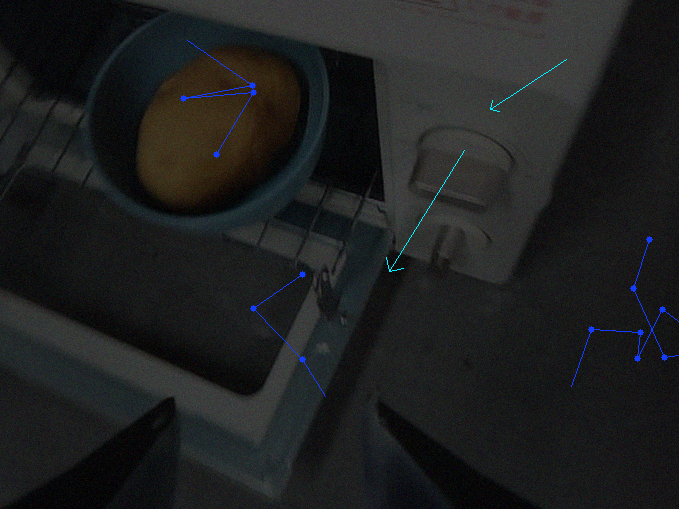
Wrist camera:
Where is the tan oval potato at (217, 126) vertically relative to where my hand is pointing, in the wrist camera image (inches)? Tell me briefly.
Target offset 1.7 inches up.
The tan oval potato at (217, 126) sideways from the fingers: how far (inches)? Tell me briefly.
0.9 inches to the left, approximately.
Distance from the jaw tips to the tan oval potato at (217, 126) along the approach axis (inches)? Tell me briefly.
6.5 inches more.
